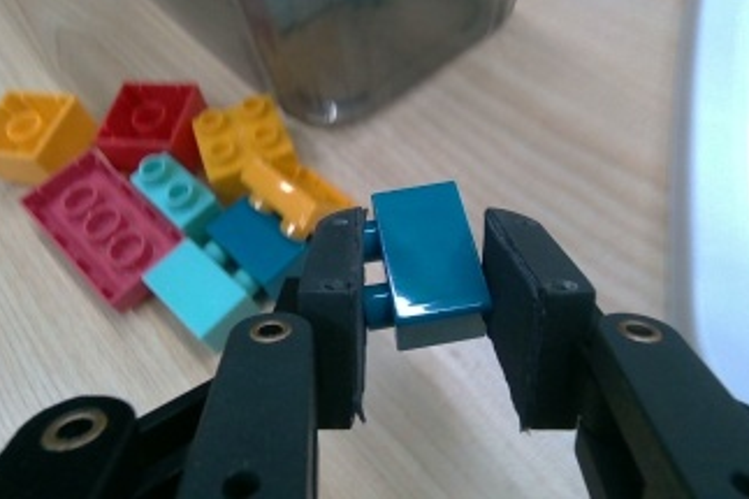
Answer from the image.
Looking at the small teal plastic building brick at (165, 182), how wide is it? Measure in millimetres. Digits only.
16
Which is farther away in this picture, the small teal plastic building brick at (165, 182) or the blue brick at (441, 295)?
small teal plastic building brick
38 millimetres: is the blue brick at (441, 295) wider than that?
No
The teal toy brick at (205, 295) is how far from the camera? Measure in millimetres. Digits only.
154
